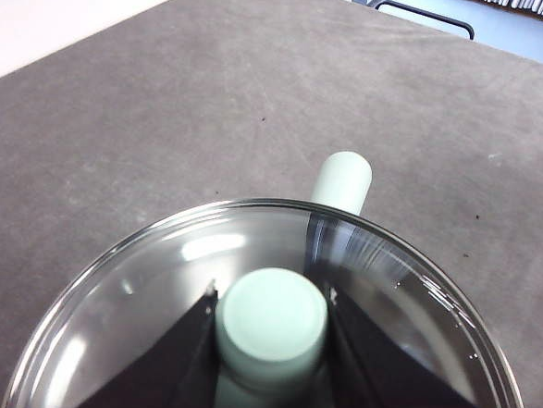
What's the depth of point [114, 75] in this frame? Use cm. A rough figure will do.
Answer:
51 centimeters.
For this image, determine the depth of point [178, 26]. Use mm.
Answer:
603 millimeters.
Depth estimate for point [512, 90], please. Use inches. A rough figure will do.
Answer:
22 inches.
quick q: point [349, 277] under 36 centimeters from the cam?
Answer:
Yep.
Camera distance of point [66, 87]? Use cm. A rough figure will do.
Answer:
48 centimeters.
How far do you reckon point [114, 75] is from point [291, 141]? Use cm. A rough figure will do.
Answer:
24 centimeters.
